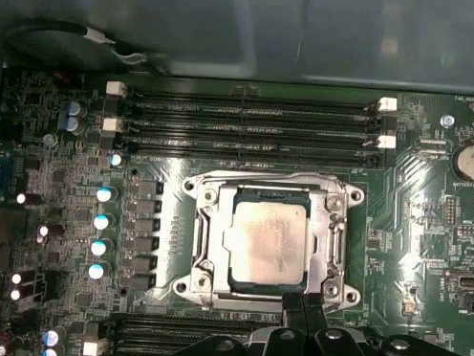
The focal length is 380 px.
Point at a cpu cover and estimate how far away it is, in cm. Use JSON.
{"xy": [337, 233], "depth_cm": 20.6}
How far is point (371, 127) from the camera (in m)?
0.21
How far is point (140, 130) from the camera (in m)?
0.21
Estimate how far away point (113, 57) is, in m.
0.20
